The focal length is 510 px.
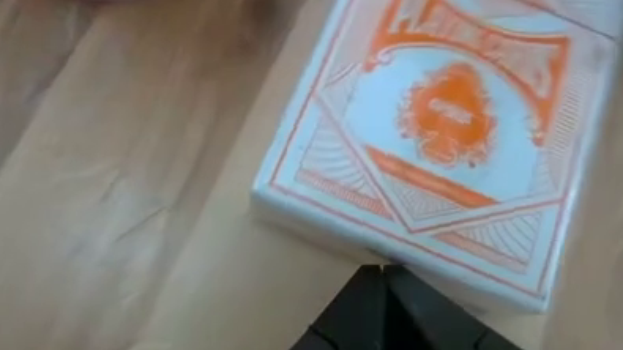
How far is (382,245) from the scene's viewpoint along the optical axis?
10.3cm

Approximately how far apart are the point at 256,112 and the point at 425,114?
0.041 metres

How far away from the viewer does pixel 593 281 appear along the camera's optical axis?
12.5cm

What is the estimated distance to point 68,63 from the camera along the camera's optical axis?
12.4 cm

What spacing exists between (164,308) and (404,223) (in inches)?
2.18

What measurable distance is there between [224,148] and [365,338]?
0.219ft

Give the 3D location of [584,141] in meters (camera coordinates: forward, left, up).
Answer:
(0.113, -0.062, 0.008)

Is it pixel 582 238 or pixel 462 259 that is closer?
pixel 462 259

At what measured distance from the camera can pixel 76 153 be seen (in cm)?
11.9

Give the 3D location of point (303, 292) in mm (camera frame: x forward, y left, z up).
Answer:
(116, 2, -27)

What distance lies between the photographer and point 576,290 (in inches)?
4.88

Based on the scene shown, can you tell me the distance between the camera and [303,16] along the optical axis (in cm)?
13.5

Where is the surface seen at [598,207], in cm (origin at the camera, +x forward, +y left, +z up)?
(13.1, -7.6, -0.9)

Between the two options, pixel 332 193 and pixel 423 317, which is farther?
pixel 332 193

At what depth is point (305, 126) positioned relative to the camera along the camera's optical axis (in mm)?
107

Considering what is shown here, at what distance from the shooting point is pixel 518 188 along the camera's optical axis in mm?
108

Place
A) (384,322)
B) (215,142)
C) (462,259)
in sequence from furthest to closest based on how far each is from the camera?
(215,142) > (462,259) > (384,322)

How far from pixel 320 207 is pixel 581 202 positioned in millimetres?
75

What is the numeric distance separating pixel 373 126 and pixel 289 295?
0.043m

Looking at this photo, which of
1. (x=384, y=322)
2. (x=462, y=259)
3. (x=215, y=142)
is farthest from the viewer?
(x=215, y=142)

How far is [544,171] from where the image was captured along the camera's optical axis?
4.34 inches

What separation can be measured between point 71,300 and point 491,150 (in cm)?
9.6

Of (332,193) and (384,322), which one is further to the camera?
(332,193)
